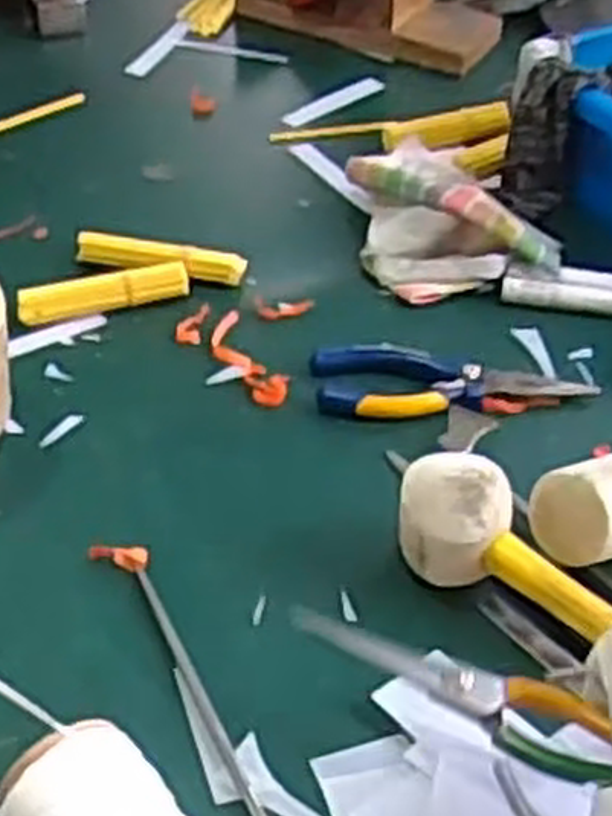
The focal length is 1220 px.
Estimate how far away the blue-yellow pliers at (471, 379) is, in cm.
67.7
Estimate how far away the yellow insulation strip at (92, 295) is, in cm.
71.1
